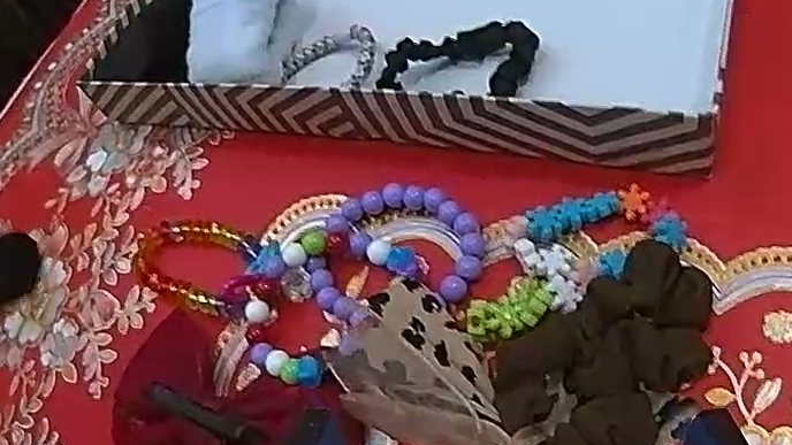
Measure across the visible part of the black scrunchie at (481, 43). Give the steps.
Actual size ≈ 6.4 cm
Edges: (388, 51), (534, 60)
Size in the image = √((534 - 388)² + (60 - 51)²) = 146 px
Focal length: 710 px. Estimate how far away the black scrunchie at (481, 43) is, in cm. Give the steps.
Depth = focal length · actual size / size in the image = 710 · 6.4 / 146 = 31.1 cm
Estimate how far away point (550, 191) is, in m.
0.269
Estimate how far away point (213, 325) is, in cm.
27.5
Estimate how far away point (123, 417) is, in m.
0.245
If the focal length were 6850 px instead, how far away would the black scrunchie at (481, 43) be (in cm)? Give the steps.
Depth = focal length · actual size / size in the image = 6850 · 6.4 / 146 = 300.3 cm
